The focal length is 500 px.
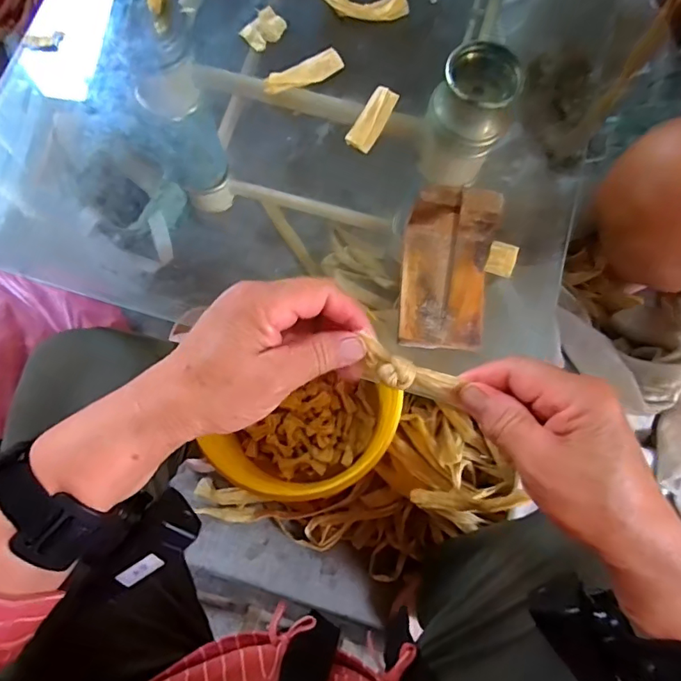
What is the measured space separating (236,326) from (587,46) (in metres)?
0.887

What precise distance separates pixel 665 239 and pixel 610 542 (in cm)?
39.1

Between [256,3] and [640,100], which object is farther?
[640,100]

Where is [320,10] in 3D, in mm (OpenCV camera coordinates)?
(-18, -299, 457)

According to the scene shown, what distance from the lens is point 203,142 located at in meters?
0.676

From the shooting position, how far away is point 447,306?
37.6 cm

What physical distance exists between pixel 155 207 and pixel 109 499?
0.542m

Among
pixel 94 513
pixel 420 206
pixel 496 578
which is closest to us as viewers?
pixel 94 513

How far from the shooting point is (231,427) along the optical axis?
251 millimetres

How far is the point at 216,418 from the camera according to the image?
0.801 ft

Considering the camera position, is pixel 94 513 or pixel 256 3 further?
pixel 256 3

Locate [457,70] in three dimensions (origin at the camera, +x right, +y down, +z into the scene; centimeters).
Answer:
(10.9, -25.3, 47.2)

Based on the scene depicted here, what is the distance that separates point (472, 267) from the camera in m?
0.386

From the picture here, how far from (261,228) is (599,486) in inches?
28.43

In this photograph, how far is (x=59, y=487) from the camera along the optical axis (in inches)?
9.48

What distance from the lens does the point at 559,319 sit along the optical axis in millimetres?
746

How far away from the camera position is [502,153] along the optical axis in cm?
72.4

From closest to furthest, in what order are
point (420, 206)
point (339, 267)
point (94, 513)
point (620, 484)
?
point (620, 484) → point (94, 513) → point (420, 206) → point (339, 267)

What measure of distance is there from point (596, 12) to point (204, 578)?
3.504ft

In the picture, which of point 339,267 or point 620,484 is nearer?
point 620,484

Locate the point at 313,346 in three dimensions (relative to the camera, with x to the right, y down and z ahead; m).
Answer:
(-0.014, 0.003, 0.262)

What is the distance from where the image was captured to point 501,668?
356 mm

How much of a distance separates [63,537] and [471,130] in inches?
18.18
